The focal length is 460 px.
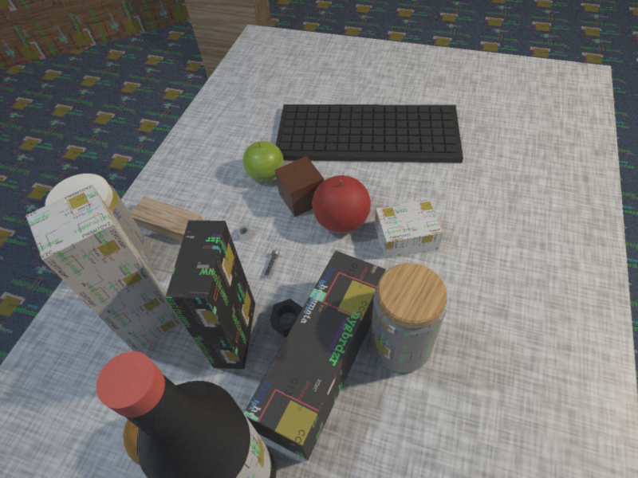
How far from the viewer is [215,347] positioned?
0.498m

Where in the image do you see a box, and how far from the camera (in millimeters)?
[213,294], 425 millimeters

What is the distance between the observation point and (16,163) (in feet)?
6.573

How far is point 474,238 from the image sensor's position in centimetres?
64.0

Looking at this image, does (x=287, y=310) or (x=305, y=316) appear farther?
(x=287, y=310)

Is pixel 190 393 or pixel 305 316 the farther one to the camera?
pixel 305 316

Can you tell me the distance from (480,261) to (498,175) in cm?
16.7

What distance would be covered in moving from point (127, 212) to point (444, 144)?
48.4cm

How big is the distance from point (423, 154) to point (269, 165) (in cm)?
24.3

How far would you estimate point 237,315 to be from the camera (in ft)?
1.674

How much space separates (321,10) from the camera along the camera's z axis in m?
2.604

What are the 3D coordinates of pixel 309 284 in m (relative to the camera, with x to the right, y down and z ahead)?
(-0.012, 0.061, 0.612)

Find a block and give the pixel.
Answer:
(298, 185)

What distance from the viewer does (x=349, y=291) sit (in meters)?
0.520

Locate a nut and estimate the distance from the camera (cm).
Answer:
[244, 229], 66.8 cm

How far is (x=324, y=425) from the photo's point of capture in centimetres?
50.5

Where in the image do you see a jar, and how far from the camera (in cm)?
(407, 316), 43.3 cm

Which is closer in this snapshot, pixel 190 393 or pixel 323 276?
pixel 190 393

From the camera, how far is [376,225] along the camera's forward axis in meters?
0.651

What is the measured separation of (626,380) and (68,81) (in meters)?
2.633

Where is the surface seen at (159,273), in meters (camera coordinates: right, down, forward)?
(-0.221, 0.048, 0.637)
